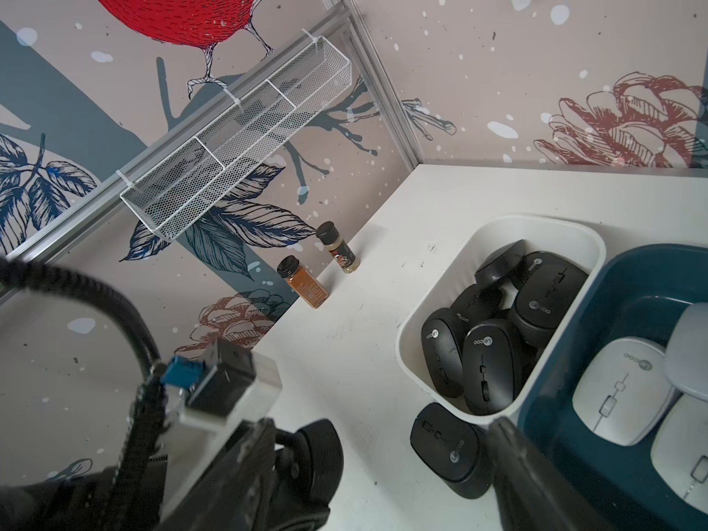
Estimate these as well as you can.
Question: Is the white mice at column 625, row 395's center x pixel coordinate greater than the black mouse at column 448, row 443's?
Answer: Yes.

Question: Should a gripper that must stay clear of the black mouse at column 448, row 443 avoid moving right from the white mice at column 625, row 395, as seen by the camera?
Answer: No.

Question: Would tapping the blue bin at column 655, row 279 from the right move it closer to the middle of the image?
Answer: Yes.

